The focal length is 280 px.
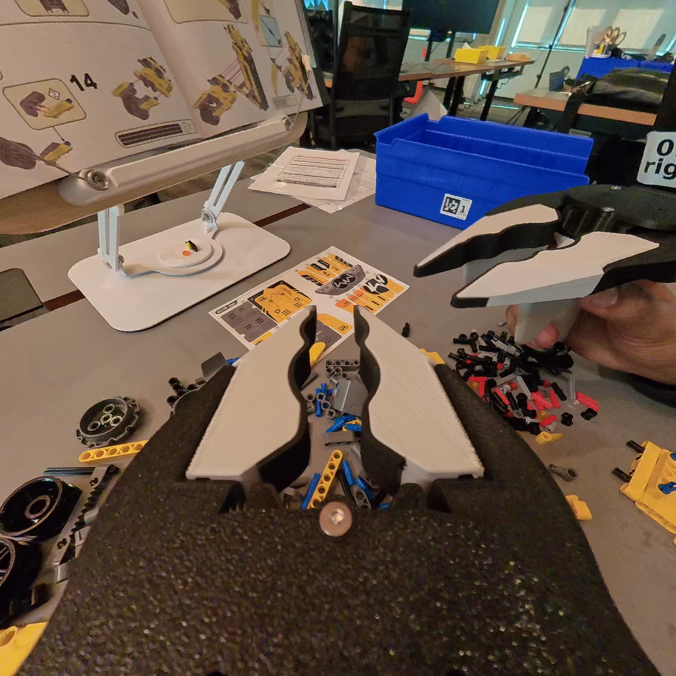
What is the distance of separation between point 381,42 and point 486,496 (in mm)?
2292

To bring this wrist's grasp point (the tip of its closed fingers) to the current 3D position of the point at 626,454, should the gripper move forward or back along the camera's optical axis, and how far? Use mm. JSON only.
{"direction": "forward", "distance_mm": 61}

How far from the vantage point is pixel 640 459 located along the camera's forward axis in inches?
8.03

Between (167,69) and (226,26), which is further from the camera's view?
(226,26)

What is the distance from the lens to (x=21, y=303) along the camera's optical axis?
0.977 ft

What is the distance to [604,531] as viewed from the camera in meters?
0.180

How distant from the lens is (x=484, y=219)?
0.578ft

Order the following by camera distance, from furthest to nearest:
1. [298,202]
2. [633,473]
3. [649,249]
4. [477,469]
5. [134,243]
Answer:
[298,202] > [134,243] > [633,473] > [649,249] > [477,469]

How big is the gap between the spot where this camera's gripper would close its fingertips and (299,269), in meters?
0.223

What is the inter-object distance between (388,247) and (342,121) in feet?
6.175

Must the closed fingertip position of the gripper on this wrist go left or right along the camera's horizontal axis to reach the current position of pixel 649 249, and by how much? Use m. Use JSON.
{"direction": "right", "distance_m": 0.149}

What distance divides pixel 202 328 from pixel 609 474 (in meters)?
0.357

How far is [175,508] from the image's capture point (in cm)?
5.7

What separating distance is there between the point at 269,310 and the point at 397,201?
1.012 ft

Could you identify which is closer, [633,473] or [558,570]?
[558,570]

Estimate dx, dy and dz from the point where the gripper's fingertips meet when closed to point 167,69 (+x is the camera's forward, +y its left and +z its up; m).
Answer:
(0.045, 0.119, 0.173)

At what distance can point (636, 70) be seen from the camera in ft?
3.594

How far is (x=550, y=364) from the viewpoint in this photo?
265 millimetres

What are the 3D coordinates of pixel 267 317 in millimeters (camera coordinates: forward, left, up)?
(298, 74, 21)

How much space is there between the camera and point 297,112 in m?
0.292

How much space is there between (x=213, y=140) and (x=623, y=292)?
0.302 metres

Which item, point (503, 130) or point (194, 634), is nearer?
point (194, 634)

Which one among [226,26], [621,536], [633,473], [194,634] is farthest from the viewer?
[226,26]

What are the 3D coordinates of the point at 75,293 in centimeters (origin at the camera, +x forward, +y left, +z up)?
(31.3, 29.0, 4.9)

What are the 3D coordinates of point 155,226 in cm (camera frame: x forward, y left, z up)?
(41.4, 26.7, 16.3)

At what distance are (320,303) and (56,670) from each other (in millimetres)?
291

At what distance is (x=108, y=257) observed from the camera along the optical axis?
29.8 cm
